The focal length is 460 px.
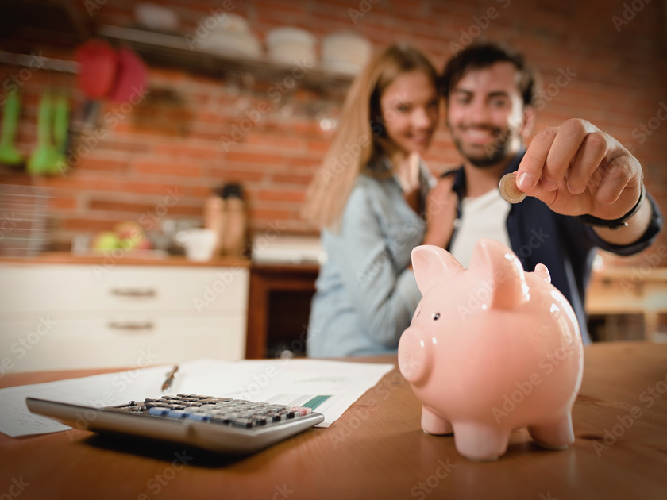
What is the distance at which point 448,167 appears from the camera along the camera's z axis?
2.75m

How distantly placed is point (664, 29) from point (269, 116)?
3114 millimetres

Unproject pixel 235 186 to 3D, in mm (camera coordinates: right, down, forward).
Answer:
(-476, -310, 2193)

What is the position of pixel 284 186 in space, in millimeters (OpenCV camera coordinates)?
(-262, -336, 2424)

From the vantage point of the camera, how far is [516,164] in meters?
1.12

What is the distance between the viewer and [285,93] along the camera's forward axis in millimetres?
2407

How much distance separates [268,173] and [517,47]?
1.91 meters

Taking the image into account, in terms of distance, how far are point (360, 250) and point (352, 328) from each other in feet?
0.69

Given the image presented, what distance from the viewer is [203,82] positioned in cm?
226

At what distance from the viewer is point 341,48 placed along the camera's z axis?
228cm

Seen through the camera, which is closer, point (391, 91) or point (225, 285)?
point (391, 91)

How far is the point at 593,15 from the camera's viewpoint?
10.7 feet

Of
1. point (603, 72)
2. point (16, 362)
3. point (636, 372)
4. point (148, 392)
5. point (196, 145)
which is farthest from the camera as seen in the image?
point (603, 72)

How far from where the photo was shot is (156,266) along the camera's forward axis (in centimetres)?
164

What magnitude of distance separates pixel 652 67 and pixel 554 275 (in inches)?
128

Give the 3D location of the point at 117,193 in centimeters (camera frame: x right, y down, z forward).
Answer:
(-102, -27, 211)

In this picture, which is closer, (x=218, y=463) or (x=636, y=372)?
(x=218, y=463)

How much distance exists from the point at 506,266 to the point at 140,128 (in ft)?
7.16

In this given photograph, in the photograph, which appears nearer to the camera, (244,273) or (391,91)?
(391,91)

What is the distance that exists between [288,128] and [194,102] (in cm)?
49

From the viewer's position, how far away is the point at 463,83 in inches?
46.7

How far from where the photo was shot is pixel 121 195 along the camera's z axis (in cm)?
212

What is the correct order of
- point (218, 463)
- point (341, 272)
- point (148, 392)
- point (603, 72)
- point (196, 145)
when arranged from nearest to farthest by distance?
point (218, 463) → point (148, 392) → point (341, 272) → point (196, 145) → point (603, 72)
